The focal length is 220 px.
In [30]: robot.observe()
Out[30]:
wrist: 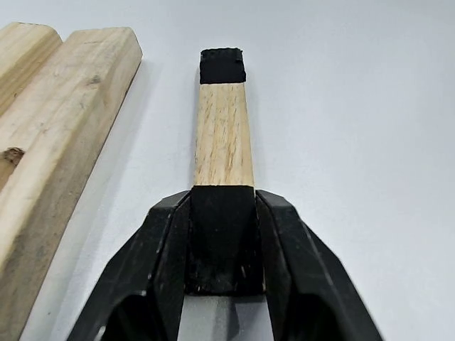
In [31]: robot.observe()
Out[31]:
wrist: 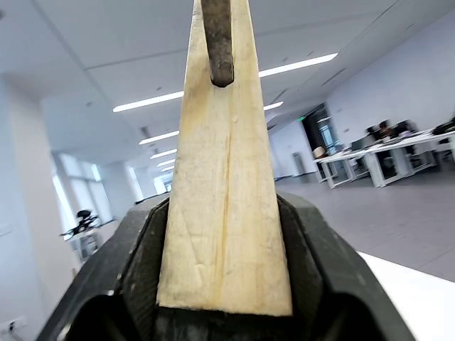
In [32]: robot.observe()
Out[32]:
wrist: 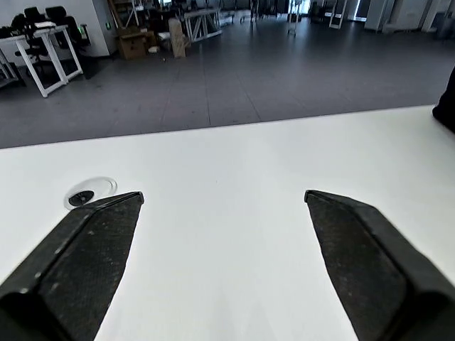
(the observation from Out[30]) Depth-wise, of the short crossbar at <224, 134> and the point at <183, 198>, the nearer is the point at <183, 198>.
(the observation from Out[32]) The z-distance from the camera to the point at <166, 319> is 6 inches.
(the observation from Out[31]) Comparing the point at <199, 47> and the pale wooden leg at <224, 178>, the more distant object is the point at <199, 47>.
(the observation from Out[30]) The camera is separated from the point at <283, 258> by 2 inches.
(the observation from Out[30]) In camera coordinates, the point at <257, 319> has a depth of 3 inches.
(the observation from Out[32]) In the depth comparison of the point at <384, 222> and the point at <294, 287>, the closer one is the point at <384, 222>.
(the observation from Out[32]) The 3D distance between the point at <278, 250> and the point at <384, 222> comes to 5 inches.
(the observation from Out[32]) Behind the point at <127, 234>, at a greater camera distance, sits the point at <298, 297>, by 3 inches.
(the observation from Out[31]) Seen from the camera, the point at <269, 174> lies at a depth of 3 inches.
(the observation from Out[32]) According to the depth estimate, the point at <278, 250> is 8 inches from the camera.
